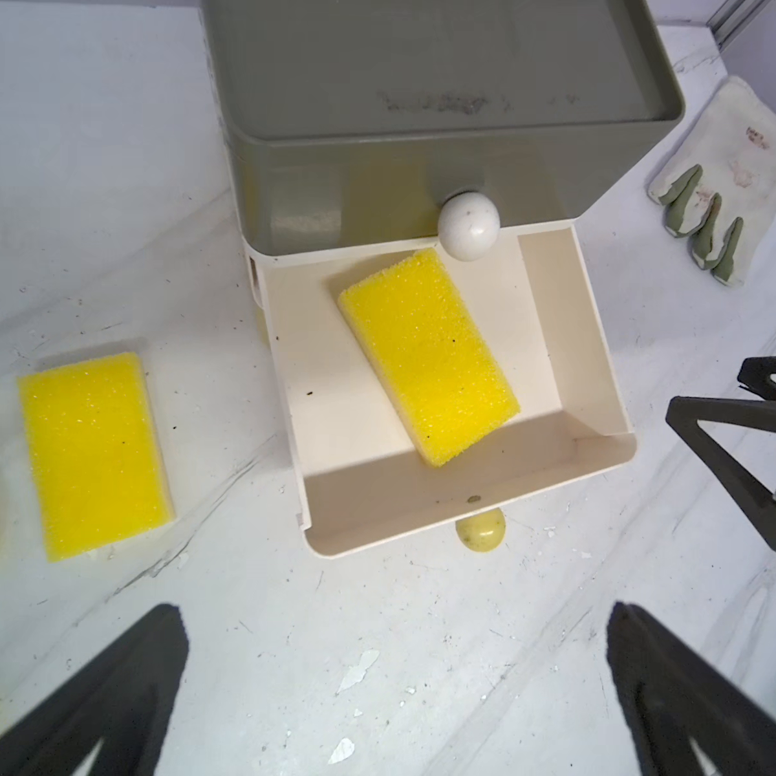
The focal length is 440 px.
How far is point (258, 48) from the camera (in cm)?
15.7
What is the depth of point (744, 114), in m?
0.546
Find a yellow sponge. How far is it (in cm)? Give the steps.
Location: (405, 311)
Edge pixels: (382, 270), (477, 440)
Span in the image = √((477 - 382)² + (440 - 270)²) = 195 px
True span ≈ 11.5 cm
Depth = focal length · true span / span in the image = 440 · 11.5 / 195 = 25.9 cm
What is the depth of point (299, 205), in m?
0.180
